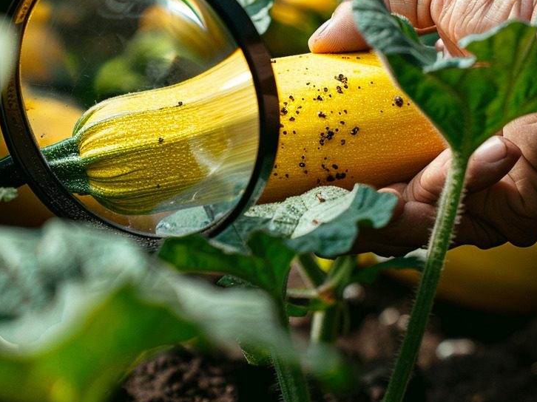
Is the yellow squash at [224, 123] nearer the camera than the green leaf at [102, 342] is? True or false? False
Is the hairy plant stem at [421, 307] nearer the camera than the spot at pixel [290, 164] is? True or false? True
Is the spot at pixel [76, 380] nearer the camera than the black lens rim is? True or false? True
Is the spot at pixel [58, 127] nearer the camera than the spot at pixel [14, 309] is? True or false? False
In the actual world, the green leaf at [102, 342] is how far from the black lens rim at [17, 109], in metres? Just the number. 0.203
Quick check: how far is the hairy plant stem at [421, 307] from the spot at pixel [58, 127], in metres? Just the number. 0.190
